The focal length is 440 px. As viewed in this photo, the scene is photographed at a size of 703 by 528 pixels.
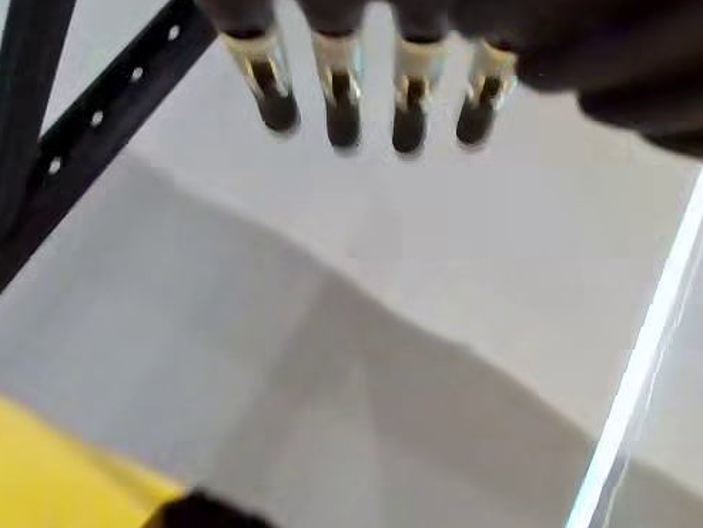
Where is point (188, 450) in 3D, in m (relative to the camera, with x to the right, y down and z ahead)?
(-0.212, 0.244, 0.595)

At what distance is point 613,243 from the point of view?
717mm

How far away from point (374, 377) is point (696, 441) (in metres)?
0.510

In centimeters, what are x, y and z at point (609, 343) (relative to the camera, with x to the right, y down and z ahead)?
(40.2, 12.3, 68.4)

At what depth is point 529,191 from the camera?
2.353 feet

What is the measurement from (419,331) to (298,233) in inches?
9.13

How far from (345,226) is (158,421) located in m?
0.366

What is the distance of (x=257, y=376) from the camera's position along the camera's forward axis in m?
0.620

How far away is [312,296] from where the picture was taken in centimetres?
64.8

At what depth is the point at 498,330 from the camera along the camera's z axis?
0.666m

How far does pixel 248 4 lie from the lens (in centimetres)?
11.0

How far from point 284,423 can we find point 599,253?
554 millimetres

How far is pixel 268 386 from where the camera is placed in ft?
2.037

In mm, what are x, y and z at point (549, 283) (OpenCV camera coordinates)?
(310, 30, 689)

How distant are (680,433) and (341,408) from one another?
0.521 m

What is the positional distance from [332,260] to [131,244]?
0.278 meters

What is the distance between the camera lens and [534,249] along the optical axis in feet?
2.289

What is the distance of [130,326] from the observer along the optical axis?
0.606m
